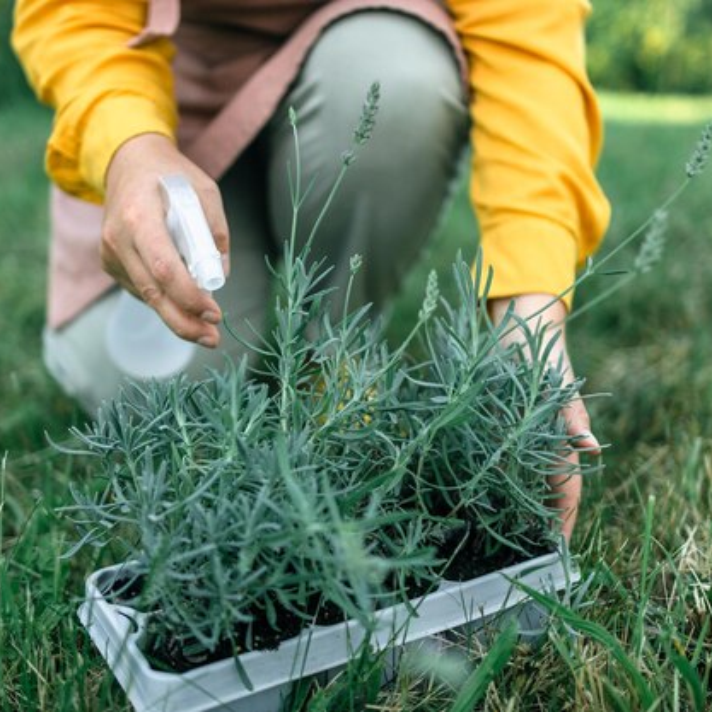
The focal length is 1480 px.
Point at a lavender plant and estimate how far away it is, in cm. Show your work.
Position in the image: (325, 460)
Opposite edges: (69, 552), (704, 163)
Size in pixels = sqrt((704 - 69)^2 + (552 - 163)^2) = 745 px
Physical size ≈ 44.9 cm
Depth = focal length * physical size / size in pixels = 1480 * 44.9 / 745 = 89.2 cm
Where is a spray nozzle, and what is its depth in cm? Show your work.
Position in the image: (192, 233)
Opposite edges: (171, 176), (214, 291)
Size in pixels = sqrt((214 - 171)^2 + (291 - 176)^2) = 123 px
Physical size ≈ 7.7 cm
Depth = focal length * physical size / size in pixels = 1480 * 7.7 / 123 = 92.7 cm
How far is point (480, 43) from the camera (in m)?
1.283
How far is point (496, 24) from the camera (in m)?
1.263
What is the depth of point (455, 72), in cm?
129.4
